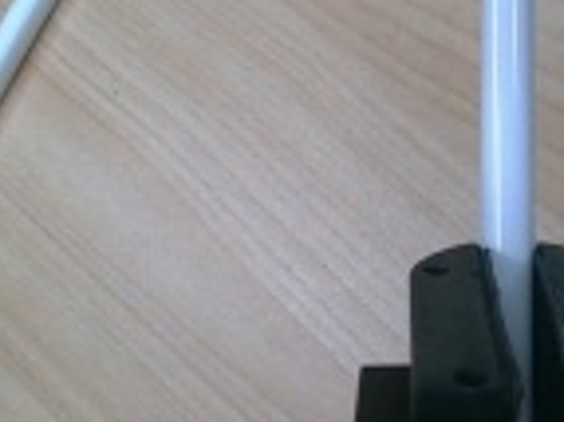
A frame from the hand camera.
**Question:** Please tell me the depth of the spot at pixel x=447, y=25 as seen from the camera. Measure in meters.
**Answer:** 0.152

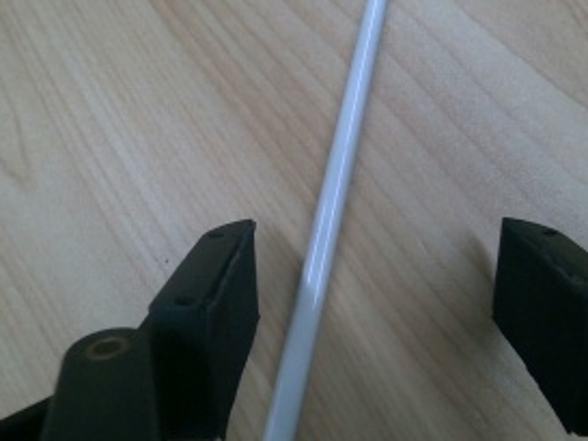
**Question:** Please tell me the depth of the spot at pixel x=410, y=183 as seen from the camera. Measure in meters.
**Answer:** 0.110

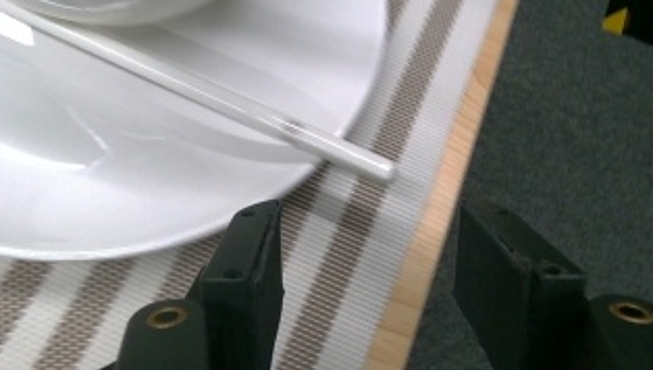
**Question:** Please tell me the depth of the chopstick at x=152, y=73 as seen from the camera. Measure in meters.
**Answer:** 0.151

